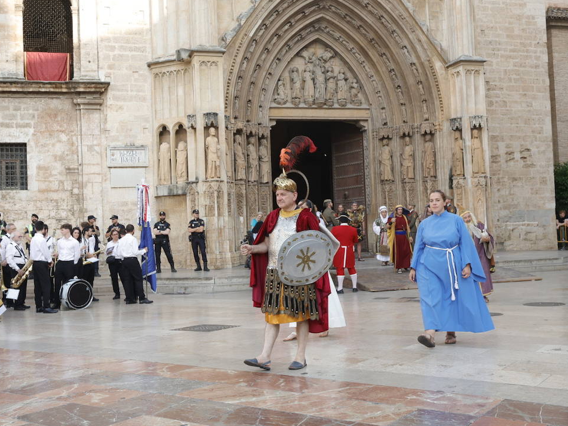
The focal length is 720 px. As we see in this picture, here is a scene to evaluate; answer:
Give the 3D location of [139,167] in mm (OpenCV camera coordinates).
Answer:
(-4055, -1271, 20217)

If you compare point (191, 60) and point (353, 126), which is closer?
point (191, 60)

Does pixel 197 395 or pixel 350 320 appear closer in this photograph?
pixel 197 395

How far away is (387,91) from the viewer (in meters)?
22.7

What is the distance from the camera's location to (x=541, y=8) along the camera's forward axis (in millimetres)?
24187

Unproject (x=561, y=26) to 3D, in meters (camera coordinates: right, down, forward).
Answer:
(10.36, -6.97, 27.10)

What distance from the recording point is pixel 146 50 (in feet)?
67.0

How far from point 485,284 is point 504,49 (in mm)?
14893

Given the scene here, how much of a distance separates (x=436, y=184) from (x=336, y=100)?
402 centimetres

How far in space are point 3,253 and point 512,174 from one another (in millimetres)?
16353

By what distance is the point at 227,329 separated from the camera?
9.64m

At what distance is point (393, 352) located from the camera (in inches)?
291

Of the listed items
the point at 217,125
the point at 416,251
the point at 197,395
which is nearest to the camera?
the point at 197,395

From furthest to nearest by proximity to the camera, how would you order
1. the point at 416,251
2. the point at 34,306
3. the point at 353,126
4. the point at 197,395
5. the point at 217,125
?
the point at 353,126 → the point at 217,125 → the point at 34,306 → the point at 416,251 → the point at 197,395

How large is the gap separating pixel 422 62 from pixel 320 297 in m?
16.6

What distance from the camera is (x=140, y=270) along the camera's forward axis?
14006mm

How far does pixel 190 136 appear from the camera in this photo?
1939cm

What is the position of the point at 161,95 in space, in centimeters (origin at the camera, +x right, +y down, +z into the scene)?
(-344, -330, 2018)

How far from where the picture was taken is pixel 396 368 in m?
6.53

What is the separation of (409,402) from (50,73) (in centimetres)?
1746

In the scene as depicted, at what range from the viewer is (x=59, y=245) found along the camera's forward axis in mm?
13638

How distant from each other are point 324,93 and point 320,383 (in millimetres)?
17085
